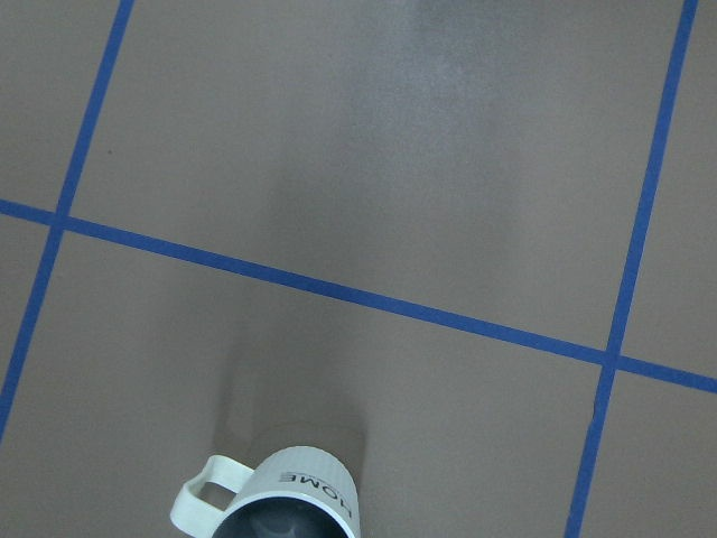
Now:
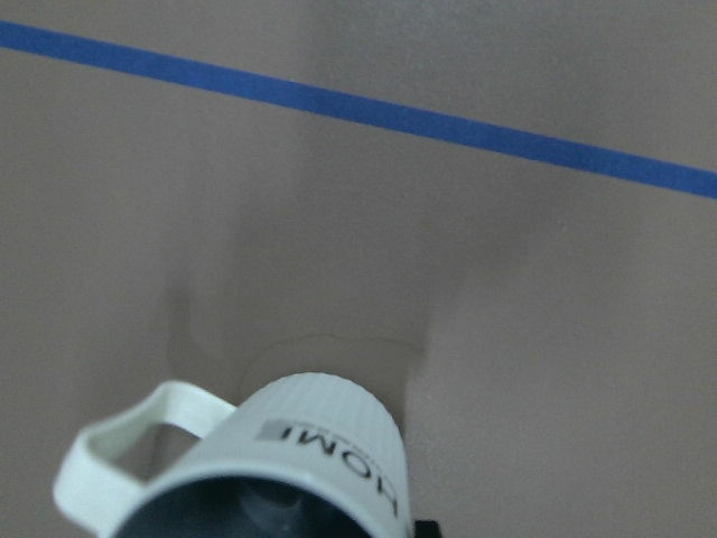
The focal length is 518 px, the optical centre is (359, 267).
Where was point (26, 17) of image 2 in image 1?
[146, 233]
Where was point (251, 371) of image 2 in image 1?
[261, 443]
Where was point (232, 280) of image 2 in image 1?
[253, 386]
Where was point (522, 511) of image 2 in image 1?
out of view
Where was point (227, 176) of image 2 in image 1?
[254, 324]
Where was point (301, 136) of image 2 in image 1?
[298, 302]
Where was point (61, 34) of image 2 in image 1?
[165, 243]
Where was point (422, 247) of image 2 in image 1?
[367, 367]
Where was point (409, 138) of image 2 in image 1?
[359, 305]
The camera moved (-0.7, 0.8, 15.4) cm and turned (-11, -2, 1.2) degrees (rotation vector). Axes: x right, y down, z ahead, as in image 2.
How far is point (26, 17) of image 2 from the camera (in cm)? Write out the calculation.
Match in image 1: (146, 233)
Lens distortion: small
Without the rotation = (146, 233) rotated by (11, 2, -1.2) degrees = (159, 136)
Disparity in x = 159 - 26 = 133 px
Pixels from centre = 159 - 359 = -200 px
Depth = (focal length · move right - pixels from centre · move ahead) / disparity = (518 · (-0.7) - (-200) · 15.4) / 133 = (-362.6 - (-3080)) / 133 = 2717.4 / 133 = 20.4 cm
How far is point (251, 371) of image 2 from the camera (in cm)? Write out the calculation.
Match in image 1: (261, 443)
Lens distortion: small
Without the rotation = (261, 443) rotated by (11, 2, -1.2) degrees = (286, 339)
Disparity in x = 286 - 251 = 35 px
Pixels from centre = 286 - 359 = -73 px
Depth = (focal length · move right - pixels from centre · move ahead) / disparity = (518 · (-0.7) - (-73) · 15.4) / 35 = (-362.6 - (-1124.2)) / 35 = 761.6 / 35 = 21.8 cm
